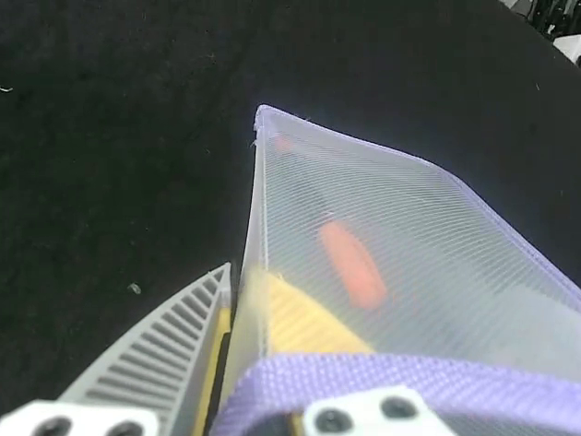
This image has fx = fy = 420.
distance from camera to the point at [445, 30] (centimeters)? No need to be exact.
Approx. 28 centimeters.
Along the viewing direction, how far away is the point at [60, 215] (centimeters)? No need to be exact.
Approx. 22 centimeters.
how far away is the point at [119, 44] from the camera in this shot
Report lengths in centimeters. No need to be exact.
Approx. 23 centimeters.
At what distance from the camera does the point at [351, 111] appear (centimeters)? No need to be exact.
Approx. 26 centimeters.
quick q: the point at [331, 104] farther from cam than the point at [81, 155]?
Yes.
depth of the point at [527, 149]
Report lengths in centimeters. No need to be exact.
Approx. 30 centimeters.
